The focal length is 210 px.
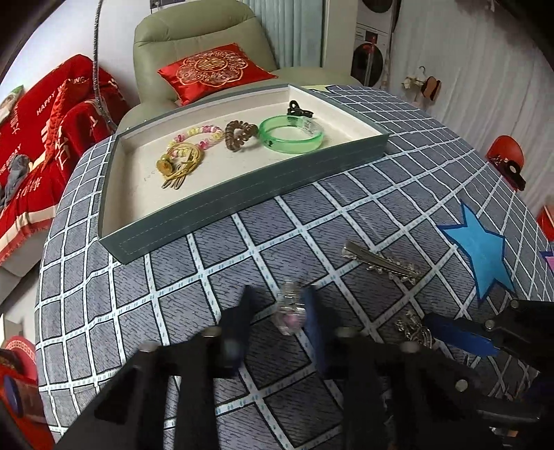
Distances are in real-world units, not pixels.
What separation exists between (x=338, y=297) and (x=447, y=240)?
0.13m

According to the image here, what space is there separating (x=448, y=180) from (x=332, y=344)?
26.7cm

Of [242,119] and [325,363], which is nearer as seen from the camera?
[325,363]

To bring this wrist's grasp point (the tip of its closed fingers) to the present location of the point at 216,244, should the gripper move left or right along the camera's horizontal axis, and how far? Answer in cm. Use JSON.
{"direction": "left", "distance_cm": 4.5}

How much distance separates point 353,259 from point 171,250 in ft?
0.44

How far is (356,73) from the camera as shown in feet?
4.24

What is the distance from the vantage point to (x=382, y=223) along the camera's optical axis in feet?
0.54

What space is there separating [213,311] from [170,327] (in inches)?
1.23

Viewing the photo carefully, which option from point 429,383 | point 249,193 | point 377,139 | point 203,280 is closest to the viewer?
point 429,383

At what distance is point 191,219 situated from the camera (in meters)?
0.15

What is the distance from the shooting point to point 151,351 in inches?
2.46

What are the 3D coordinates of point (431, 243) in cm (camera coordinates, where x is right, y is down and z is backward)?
(13.3, 0.6, -15.2)

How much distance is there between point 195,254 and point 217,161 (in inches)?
4.26

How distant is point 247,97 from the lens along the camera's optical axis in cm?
28.2

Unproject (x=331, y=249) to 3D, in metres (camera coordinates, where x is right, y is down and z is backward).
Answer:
(0.037, 0.009, -0.149)

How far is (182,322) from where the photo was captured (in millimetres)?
117

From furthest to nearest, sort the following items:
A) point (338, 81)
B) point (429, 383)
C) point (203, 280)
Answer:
point (338, 81), point (203, 280), point (429, 383)

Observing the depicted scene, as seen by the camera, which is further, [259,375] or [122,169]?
[122,169]

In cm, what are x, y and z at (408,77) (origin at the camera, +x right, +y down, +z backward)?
(122.5, -151.8, -132.9)

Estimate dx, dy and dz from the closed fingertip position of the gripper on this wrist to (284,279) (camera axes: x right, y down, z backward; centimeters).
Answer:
(0.3, -0.7, -0.5)

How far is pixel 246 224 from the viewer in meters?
0.16

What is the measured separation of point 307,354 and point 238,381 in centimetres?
4.2

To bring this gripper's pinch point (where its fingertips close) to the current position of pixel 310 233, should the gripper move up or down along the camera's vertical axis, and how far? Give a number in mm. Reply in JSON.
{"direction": "up", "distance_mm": 38}

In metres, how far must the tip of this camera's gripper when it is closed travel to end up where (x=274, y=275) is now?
0.01

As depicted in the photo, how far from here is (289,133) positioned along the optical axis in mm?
241

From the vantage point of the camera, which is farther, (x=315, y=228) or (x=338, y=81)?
(x=338, y=81)

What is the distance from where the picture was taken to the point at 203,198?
5.42 inches
